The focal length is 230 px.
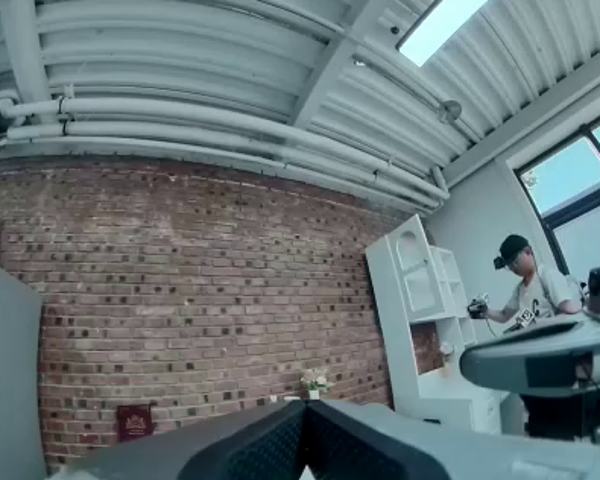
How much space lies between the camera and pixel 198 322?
109.9 cm

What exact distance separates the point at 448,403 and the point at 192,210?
1.907m

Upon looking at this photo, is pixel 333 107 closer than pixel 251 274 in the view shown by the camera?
No

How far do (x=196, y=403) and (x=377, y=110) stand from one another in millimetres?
2385

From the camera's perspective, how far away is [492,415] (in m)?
0.869

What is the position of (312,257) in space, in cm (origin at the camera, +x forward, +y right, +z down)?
(161.4, 8.6, 12.2)

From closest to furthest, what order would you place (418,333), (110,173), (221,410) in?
(221,410)
(110,173)
(418,333)

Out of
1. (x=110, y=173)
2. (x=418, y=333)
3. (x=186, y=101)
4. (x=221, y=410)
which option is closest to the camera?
(x=221, y=410)

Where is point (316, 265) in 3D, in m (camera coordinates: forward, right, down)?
(1.600, 0.118, 0.175)

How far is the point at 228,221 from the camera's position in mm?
1477

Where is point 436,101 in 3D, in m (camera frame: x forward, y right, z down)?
(1.663, 1.118, -1.196)

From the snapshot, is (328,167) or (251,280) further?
(328,167)

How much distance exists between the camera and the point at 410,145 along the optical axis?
6.823ft

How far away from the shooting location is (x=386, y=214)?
89.37 inches

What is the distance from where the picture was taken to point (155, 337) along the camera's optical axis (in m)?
0.971

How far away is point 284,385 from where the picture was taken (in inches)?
43.84

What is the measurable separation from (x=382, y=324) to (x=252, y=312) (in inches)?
36.11

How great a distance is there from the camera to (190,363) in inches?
38.60

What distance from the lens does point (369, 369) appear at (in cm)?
136.7

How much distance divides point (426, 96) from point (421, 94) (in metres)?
0.042

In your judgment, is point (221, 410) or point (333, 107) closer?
point (221, 410)

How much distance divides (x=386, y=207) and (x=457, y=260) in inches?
36.03

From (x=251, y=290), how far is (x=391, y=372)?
1.101 metres
